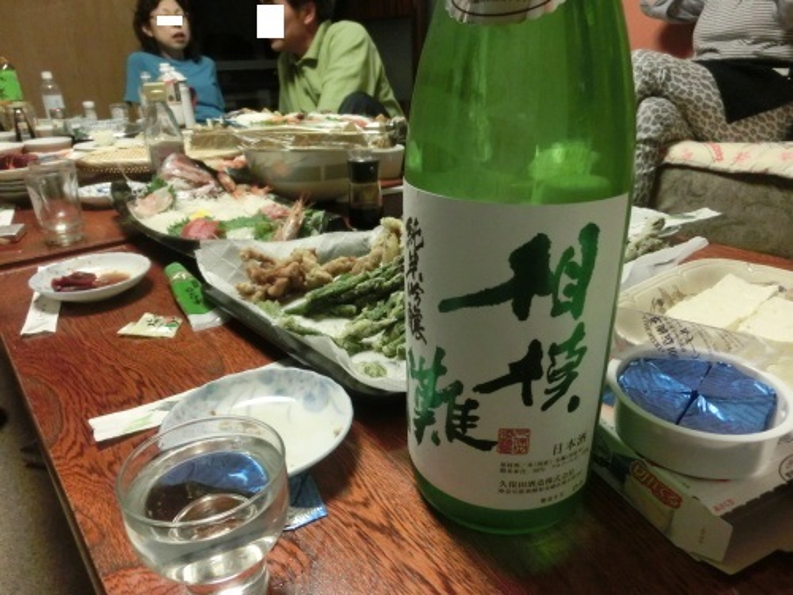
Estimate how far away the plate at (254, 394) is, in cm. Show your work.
Edge pixels: (190, 391), (342, 442)
True size ≈ 10.1 cm
Apparent size = √((342 - 190)² + (442 - 391)²) = 160 px
Focal length ≈ 550 px
Depth = focal length × true size / apparent size = 550 × 10.1 / 160 = 34.7 cm
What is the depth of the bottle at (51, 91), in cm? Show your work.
Edge pixels: (41, 72), (50, 115)
True size ≈ 16.5 cm
Apparent size = √((50 - 41)² + (115 - 72)²) = 44 px
Depth = focal length × true size / apparent size = 550 × 16.5 / 44 = 206.2 cm
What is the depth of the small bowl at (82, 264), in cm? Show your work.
Edge pixels: (28, 284), (151, 267)
True size ≈ 13.2 cm
Apparent size = √((151 - 28)² + (284 - 267)²) = 124 px
Depth = focal length × true size / apparent size = 550 × 13.2 / 124 = 58.5 cm
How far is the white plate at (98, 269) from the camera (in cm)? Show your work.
Edge pixels: (28, 284), (150, 269)
True size ≈ 13.1 cm
Apparent size = √((150 - 28)² + (284 - 269)²) = 123 px
Depth = focal length × true size / apparent size = 550 × 13.1 / 123 = 58.6 cm
